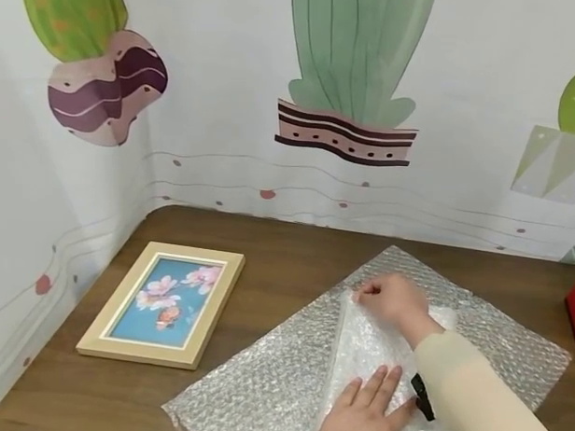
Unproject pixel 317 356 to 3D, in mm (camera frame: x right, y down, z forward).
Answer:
(39, 203, 563)

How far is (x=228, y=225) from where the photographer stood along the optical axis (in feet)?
2.502

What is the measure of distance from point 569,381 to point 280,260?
1.466ft

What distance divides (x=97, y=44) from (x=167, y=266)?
1.082ft

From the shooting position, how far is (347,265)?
68.2cm

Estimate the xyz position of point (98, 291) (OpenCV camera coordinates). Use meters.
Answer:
(-0.252, 0.118, 0.667)

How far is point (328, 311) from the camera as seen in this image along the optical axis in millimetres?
615

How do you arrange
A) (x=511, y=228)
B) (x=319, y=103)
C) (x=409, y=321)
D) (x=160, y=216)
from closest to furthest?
(x=409, y=321), (x=319, y=103), (x=511, y=228), (x=160, y=216)

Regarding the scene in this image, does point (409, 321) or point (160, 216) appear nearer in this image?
point (409, 321)

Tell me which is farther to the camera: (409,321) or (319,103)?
(319,103)

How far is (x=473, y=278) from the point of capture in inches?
25.80

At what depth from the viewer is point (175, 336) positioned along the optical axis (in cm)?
59.5

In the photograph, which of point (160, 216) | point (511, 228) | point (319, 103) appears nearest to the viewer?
point (319, 103)

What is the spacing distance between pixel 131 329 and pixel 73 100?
310mm

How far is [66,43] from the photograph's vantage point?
497 millimetres

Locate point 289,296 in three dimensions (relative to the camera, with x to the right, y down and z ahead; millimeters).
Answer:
(5, 131, 650)

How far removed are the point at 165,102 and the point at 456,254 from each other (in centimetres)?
49.3

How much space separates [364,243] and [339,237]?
4.4 cm

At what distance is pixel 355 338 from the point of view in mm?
547

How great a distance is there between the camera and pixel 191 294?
65.0 centimetres

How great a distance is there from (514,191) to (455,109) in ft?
0.557

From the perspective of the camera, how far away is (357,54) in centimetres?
48.2
